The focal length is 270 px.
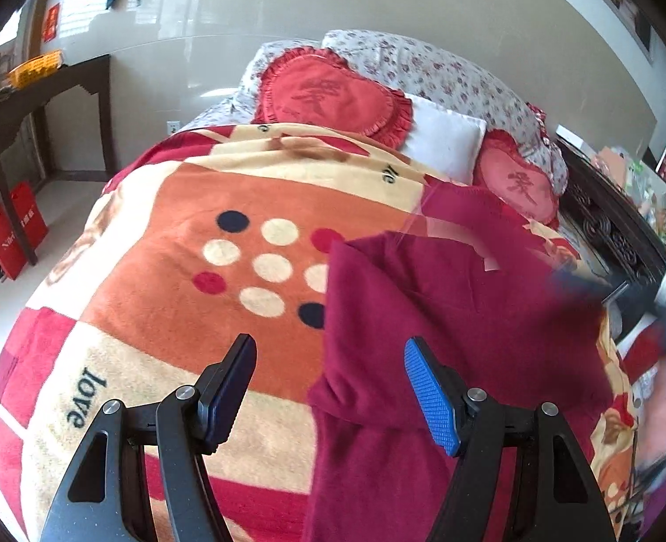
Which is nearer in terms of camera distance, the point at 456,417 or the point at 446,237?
the point at 456,417

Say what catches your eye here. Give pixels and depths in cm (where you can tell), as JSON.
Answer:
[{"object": "dark side table", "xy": [38, 100]}, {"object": "patterned blanket", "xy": [166, 268], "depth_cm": 23.0}, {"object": "dark red sweater", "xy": [457, 348], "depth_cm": 24.4}, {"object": "white pillow", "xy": [443, 136], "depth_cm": 67.4}]

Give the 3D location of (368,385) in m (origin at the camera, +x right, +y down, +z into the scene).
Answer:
(0.029, 0.093, 0.206)

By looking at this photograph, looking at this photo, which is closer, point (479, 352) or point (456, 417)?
point (456, 417)

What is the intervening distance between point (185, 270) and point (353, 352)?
0.176 meters

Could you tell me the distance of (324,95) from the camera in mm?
617

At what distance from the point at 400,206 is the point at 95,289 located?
1.243 ft

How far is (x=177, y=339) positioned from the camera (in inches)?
7.74

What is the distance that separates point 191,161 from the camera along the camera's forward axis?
1.047ft

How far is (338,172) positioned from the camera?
0.350 meters

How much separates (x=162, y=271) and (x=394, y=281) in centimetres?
22.7

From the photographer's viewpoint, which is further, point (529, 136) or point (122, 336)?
point (529, 136)

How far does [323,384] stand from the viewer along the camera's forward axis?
7.95 inches

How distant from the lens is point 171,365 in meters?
0.183

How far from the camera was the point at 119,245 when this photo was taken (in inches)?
9.78

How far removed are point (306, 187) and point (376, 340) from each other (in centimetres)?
20.2

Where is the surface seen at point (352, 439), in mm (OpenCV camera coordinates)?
(15, 128, 180)

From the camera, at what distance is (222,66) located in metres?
0.889
